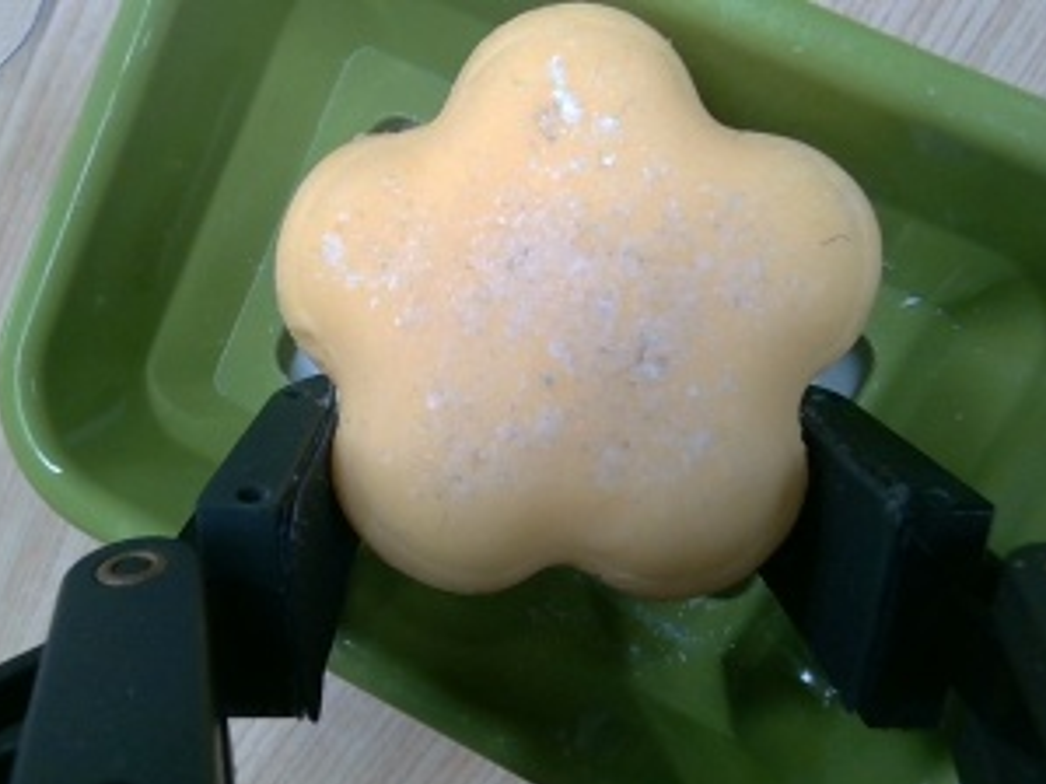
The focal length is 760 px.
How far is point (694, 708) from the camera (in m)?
0.110
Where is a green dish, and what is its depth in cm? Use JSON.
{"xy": [652, 708], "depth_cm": 10.9}
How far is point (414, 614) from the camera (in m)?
0.098
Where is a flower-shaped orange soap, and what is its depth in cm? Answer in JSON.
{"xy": [575, 264], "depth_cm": 6.8}
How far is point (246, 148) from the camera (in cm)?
11.5
